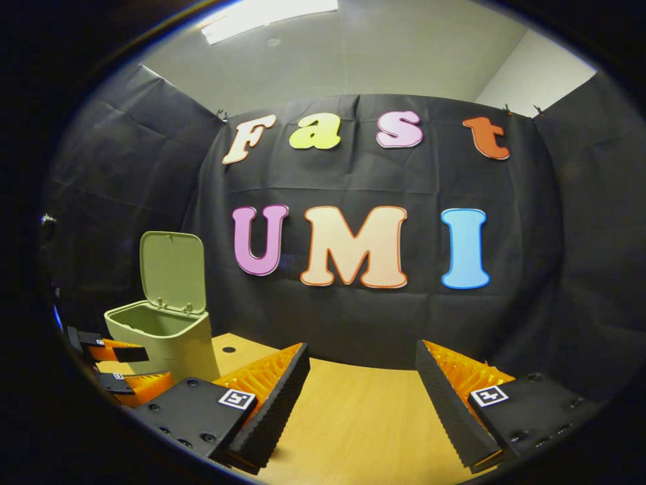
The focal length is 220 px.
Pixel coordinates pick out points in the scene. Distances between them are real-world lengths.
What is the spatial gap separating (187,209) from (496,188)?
4.566ft

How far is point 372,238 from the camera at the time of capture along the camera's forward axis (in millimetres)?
657

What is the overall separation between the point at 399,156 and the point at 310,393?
877 mm

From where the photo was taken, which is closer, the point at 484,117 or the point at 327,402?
the point at 327,402

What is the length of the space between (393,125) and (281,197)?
547 millimetres

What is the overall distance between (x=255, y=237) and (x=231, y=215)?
0.607 feet

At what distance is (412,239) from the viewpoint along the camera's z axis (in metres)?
0.61

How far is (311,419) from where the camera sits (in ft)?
1.07

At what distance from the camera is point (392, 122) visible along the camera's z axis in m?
0.76

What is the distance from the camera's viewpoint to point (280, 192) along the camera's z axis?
82.8 centimetres

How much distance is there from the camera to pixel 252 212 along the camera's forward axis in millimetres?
837

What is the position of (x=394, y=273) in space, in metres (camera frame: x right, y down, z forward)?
(0.206, 0.100, 0.609)

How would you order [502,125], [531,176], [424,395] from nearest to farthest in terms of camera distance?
[424,395]
[531,176]
[502,125]

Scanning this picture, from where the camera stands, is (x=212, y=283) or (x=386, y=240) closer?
(x=386, y=240)

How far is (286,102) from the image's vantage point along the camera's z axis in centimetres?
102.8

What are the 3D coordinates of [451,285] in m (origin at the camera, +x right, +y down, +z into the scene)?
(0.359, 0.131, 0.536)

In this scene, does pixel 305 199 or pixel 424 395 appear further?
pixel 305 199

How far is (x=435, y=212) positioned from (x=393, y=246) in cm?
17.5

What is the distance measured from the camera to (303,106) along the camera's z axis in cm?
95.7

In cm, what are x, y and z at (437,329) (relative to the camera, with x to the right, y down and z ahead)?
(32.4, 27.9, 53.0)

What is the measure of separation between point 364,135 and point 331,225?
0.45 metres

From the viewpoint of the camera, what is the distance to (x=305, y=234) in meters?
0.75

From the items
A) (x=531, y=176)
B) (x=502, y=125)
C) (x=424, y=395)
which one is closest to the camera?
(x=424, y=395)
